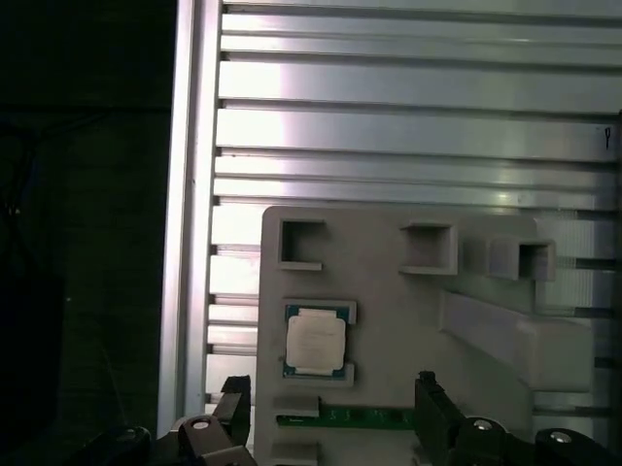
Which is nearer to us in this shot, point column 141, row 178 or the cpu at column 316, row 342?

the cpu at column 316, row 342

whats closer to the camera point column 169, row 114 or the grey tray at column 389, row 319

the grey tray at column 389, row 319

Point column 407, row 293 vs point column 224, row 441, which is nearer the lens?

point column 224, row 441

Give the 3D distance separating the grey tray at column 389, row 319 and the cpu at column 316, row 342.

2.4 inches

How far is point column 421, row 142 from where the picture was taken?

12.4 inches

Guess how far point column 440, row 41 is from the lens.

12.4 inches

